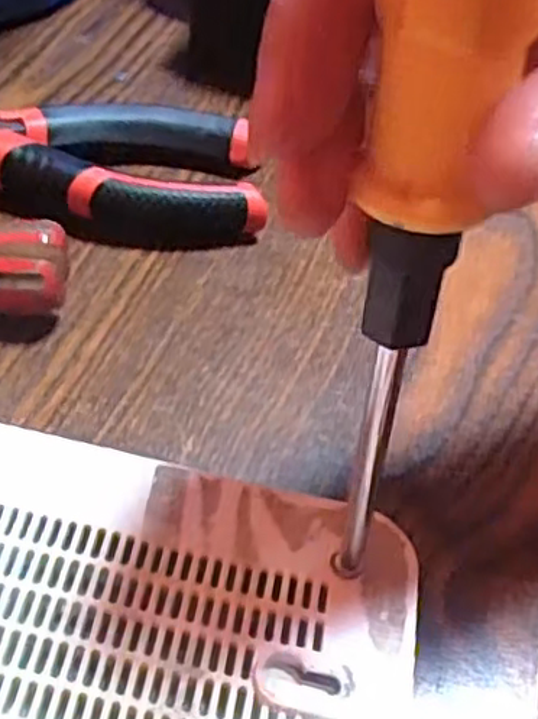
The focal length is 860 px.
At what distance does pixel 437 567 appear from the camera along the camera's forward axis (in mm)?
212

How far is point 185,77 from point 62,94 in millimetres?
49

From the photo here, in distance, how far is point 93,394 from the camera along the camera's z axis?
9.01 inches

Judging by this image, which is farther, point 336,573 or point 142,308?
point 142,308

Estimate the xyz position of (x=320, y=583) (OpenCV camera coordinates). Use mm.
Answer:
(10, 44, 170)

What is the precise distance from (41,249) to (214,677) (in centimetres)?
12.6

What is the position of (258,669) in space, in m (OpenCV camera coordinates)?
(-0.002, 0.056, 0.157)

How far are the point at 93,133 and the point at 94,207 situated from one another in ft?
0.121

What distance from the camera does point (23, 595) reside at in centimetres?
15.8

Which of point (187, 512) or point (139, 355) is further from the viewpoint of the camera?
point (139, 355)

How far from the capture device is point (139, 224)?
0.266 meters

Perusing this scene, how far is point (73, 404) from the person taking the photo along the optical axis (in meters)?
0.225

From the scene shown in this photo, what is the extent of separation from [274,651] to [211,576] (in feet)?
0.061

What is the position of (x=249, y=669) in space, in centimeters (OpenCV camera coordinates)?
(-0.4, 5.6, 15.7)

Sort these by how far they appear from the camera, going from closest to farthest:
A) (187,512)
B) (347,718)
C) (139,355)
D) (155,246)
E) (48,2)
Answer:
(347,718) → (187,512) → (139,355) → (155,246) → (48,2)

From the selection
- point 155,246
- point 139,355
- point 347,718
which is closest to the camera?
point 347,718

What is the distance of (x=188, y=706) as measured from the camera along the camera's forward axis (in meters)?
0.151

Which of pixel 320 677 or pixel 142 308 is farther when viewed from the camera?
pixel 142 308

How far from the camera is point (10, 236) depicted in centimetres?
23.1

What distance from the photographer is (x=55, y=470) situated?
0.578 ft

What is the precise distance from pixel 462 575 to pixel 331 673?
0.066 meters

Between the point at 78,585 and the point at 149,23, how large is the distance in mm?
270

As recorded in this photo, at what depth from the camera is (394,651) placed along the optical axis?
6.38 inches
